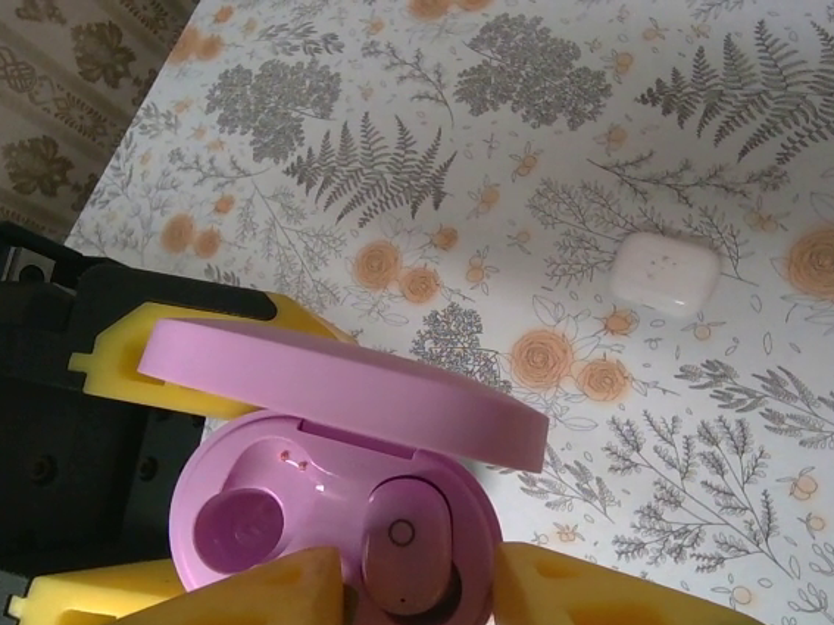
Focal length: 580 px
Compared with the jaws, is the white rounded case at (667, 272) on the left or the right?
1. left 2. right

2

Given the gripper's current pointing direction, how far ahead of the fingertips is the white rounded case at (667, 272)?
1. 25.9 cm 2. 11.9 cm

1

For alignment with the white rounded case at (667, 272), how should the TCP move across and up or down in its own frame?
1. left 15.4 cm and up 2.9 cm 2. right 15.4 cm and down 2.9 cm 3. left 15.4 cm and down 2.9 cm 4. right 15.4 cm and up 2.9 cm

2

